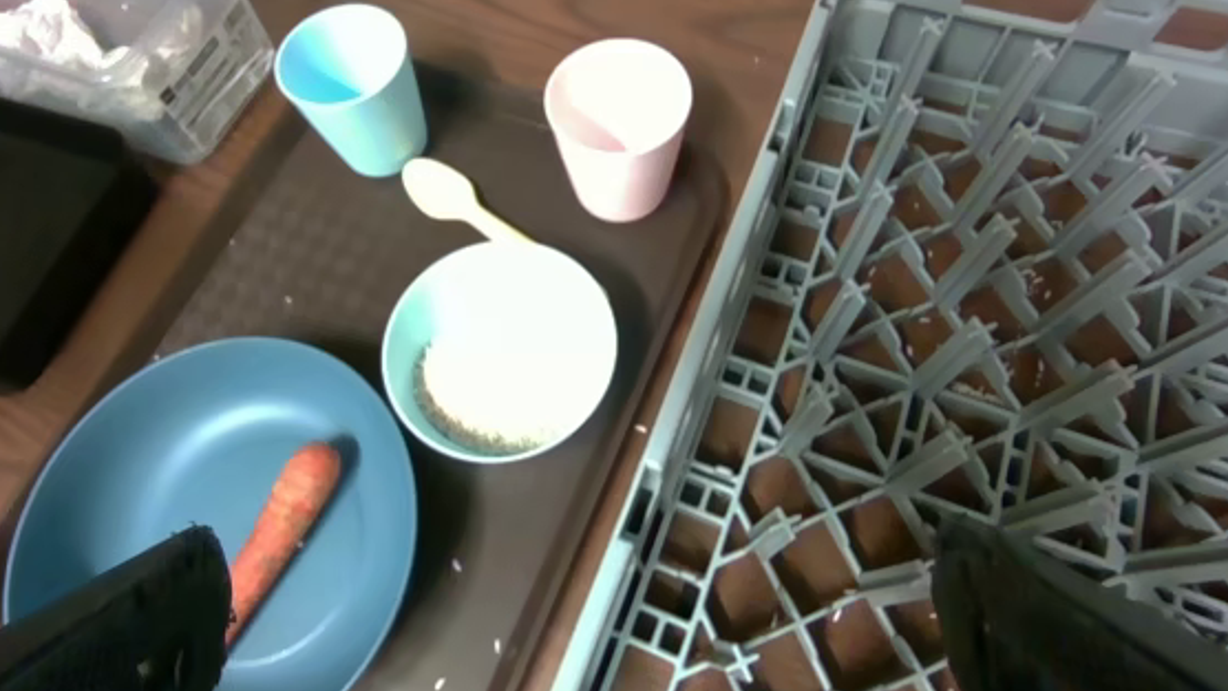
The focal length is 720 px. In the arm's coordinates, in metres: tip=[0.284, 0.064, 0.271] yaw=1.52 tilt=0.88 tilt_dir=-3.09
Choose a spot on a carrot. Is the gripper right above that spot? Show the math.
Carrot: pixel (303, 488)
Where the gripper would land: (631, 643)
Gap right in the image: about -0.164 m
Gap up in the image: about 0.071 m
Image right, in the arm's axes = (cos(yaw), sin(yaw)) = (cos(1.52), sin(1.52)) = (0.051, 0.999)
Image up, in the arm's axes = (-sin(yaw), cos(yaw)) = (-0.999, 0.051)
Move = gap right * image right + gap up * image up = -0.164 * (0.051, 0.999) + 0.071 * (-0.999, 0.051) = (-0.079, -0.160) m
Target = tip + move = (0.284, 0.064) + (-0.079, -0.160) = (0.205, -0.096) m
Length of the move = sqrt((-0.079)^2 + (-0.160)^2) = 0.178 m
Lined up (within 0.02 m)? 0.178 >= 0.02, so no
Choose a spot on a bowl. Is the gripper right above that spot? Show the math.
Bowl: pixel (506, 303)
Where the gripper would land: (631, 643)
Gap right in the image: about -0.064 m
Gap up in the image: about 0.175 m
Image right, in the arm's axes = (cos(yaw), sin(yaw)) = (cos(1.52), sin(1.52)) = (0.051, 0.999)
Image up, in the arm's axes = (-sin(yaw), cos(yaw)) = (-0.999, 0.051)
Move = gap right * image right + gap up * image up = -0.064 * (0.051, 0.999) + 0.175 * (-0.999, 0.051) = (-0.178, -0.055) m
Target = tip + move = (0.284, 0.064) + (-0.178, -0.055) = (0.106, 0.009) m
Length of the move = sqrt((-0.178)^2 + (-0.055)^2) = 0.186 m
Lined up (within 0.02 m)? 0.186 >= 0.02, so no
